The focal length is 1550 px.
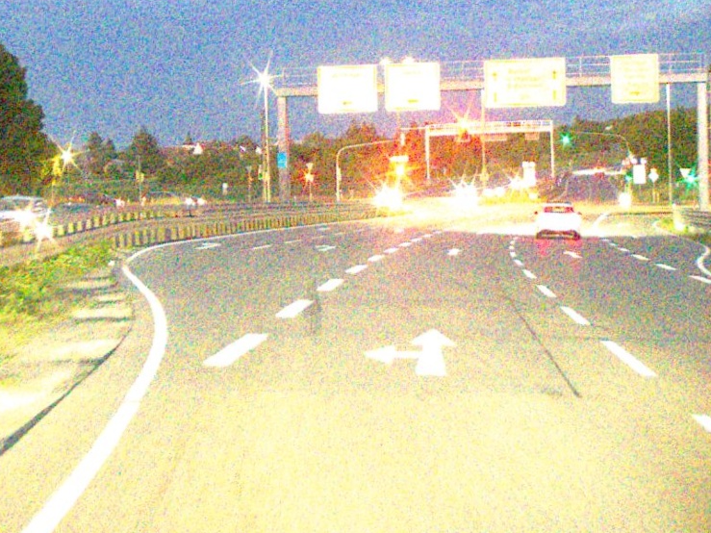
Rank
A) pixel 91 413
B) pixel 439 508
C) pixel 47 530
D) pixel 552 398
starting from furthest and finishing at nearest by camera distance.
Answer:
1. pixel 552 398
2. pixel 91 413
3. pixel 439 508
4. pixel 47 530

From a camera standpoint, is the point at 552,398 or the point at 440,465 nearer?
the point at 440,465

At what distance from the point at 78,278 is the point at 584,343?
16.0 meters

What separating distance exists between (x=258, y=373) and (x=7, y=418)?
2.62 m

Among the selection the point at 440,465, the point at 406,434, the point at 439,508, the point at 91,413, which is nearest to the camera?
the point at 439,508

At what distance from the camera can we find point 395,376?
13466mm

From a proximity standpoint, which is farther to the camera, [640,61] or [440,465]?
[640,61]

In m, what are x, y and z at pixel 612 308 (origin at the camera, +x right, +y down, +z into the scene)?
(3.76, 0.58, 22.68)

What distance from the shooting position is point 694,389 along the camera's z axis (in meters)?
12.8

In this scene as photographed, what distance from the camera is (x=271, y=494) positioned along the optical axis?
26.3 ft

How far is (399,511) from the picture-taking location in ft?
25.0

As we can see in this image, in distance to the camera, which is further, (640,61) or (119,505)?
(640,61)

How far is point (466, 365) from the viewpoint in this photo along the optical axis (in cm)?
1439

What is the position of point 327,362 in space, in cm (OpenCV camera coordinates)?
(-26, 85, 1465)

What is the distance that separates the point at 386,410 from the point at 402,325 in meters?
7.79

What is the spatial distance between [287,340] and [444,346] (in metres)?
1.74

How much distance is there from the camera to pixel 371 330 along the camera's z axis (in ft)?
59.9

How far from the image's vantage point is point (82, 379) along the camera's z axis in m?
13.6

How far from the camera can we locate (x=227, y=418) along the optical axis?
1081cm

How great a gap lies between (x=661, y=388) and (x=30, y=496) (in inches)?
250

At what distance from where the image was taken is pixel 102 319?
21.2 m

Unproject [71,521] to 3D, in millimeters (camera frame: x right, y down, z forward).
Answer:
(-1328, 1137, 7342)

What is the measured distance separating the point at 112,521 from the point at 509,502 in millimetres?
2001
